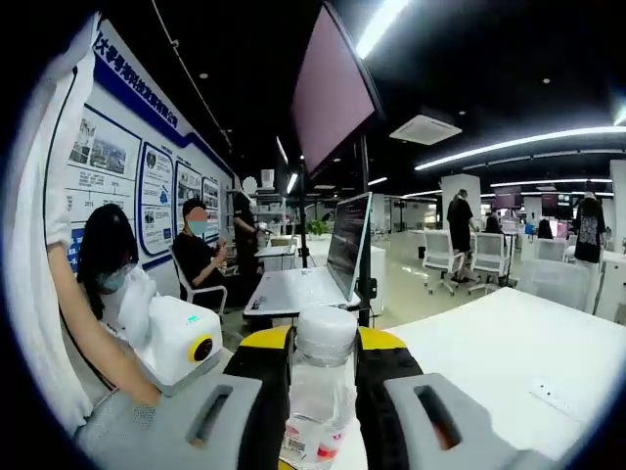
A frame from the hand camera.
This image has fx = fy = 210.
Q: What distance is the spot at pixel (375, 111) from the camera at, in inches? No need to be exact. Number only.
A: 11
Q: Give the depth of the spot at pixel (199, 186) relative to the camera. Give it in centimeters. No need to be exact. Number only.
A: 273
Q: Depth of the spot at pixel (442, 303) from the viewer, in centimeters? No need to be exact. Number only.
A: 229
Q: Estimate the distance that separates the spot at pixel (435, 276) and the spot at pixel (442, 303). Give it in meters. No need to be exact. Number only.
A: 1.17
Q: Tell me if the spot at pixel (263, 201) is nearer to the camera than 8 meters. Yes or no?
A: yes
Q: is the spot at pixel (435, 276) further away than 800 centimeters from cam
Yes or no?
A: no
